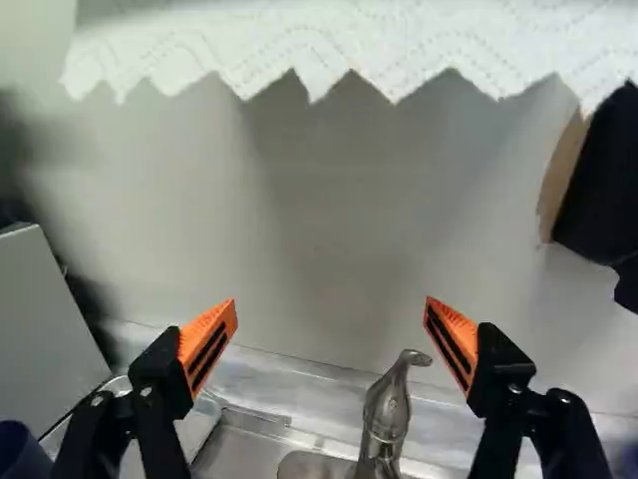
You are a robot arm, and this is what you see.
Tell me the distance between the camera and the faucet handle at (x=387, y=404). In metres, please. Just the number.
0.23
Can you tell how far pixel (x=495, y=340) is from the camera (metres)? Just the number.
0.11
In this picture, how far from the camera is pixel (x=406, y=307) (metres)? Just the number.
0.31
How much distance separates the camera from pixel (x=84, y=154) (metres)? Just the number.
0.33
